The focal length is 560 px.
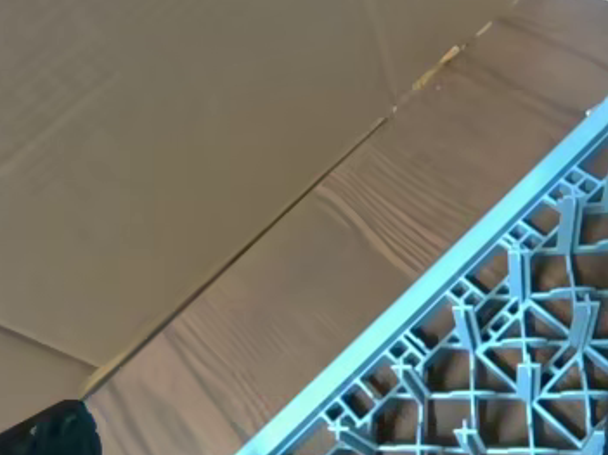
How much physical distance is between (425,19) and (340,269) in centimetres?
24.4

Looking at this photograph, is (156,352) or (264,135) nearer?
(264,135)

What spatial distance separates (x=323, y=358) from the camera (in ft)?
1.509

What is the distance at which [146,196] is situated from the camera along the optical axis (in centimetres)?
43.9

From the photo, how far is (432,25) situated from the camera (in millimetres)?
529

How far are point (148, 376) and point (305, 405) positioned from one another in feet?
0.561

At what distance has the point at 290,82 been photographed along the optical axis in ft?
1.514

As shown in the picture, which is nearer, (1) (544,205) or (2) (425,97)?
(1) (544,205)

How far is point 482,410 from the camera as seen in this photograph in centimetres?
39.2

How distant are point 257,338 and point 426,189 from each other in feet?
0.662

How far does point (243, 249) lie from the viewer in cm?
54.3

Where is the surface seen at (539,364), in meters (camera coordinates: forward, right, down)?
(0.382, 0.166, 0.096)

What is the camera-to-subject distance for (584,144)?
44.9 cm

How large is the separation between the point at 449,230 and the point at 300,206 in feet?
0.481

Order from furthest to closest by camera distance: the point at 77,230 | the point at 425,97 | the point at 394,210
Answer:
the point at 425,97 → the point at 394,210 → the point at 77,230

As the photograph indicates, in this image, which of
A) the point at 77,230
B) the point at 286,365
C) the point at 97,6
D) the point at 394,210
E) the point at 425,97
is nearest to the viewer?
the point at 97,6

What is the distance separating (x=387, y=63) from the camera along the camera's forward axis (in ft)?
1.703

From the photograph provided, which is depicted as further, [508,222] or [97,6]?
[508,222]

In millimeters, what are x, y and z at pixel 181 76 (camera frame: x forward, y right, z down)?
(398, -84, -104)

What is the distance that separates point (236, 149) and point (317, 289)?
0.456 ft

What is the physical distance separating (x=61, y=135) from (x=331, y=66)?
0.732 feet

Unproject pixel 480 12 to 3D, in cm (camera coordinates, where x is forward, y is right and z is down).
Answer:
(56.4, 18.1, -21.9)

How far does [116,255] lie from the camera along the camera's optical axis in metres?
0.454
